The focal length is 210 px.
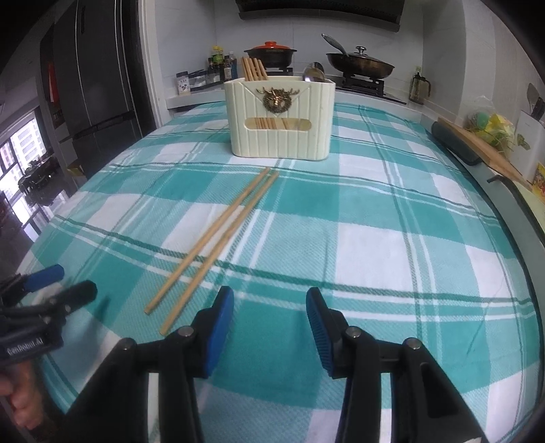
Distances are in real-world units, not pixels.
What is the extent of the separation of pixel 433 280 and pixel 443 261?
0.04 meters

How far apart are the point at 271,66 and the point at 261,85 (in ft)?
2.53

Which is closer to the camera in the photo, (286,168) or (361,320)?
(361,320)

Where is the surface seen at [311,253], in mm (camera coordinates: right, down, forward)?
(38, 16, 183)

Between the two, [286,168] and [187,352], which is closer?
[187,352]

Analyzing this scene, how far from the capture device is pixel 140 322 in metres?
0.14

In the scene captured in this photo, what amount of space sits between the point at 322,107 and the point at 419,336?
11.27 inches

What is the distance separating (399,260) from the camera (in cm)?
17.2

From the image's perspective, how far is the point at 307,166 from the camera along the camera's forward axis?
294mm

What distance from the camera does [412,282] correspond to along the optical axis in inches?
6.06

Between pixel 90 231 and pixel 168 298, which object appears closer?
pixel 168 298

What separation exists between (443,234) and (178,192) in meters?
0.35

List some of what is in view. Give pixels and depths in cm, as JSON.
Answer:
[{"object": "cream utensil holder", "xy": [280, 120], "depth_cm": 26.4}]

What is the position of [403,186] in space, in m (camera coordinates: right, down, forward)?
(0.198, -0.072, 0.255)

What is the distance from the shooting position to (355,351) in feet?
0.20

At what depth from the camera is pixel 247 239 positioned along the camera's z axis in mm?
197

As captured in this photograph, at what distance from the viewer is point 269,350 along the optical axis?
12.7 centimetres

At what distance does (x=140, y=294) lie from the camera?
0.15m
